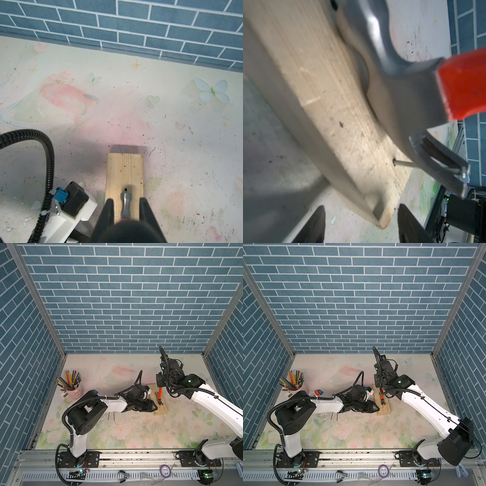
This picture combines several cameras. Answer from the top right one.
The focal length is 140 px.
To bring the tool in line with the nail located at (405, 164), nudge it right.
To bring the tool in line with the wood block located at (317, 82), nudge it left.
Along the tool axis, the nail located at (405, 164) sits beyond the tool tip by 2.2 centimetres.
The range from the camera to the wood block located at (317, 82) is 6.3 centimetres.
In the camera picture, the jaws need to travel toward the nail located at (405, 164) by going up.
